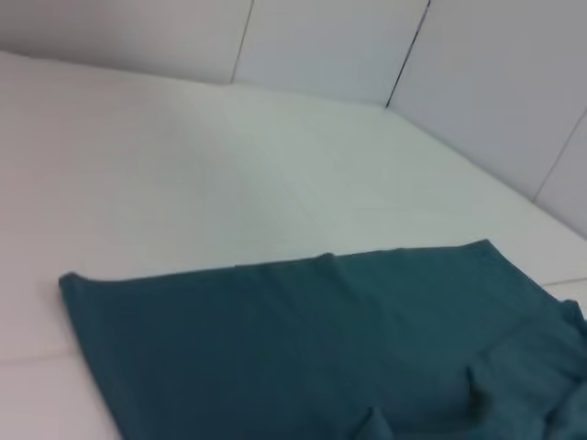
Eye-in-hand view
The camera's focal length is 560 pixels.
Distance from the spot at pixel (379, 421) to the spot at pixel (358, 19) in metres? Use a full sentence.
The segment joining the spot at pixel (358, 19) and the spot at pixel (379, 421) has a length of 0.850 metres.
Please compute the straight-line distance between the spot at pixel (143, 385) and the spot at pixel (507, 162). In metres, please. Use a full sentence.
A string stretched from the spot at pixel (143, 385) to the spot at pixel (507, 162) would measure 0.844 metres.
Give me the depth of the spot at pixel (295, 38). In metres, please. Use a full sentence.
Along the camera's viewing axis, the spot at pixel (295, 38) is 1.011 metres out.
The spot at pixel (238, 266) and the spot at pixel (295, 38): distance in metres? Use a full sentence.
The direct distance between the spot at pixel (238, 266) and the spot at pixel (295, 38) works out to 0.632 metres.
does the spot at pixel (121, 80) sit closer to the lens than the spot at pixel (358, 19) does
yes
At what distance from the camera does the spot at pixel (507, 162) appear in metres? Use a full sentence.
The picture puts the spot at pixel (507, 162) at a depth of 1.010 metres.
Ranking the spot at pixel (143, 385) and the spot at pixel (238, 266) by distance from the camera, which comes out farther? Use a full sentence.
Out of the spot at pixel (143, 385) and the spot at pixel (238, 266), the one further from the camera is the spot at pixel (238, 266).
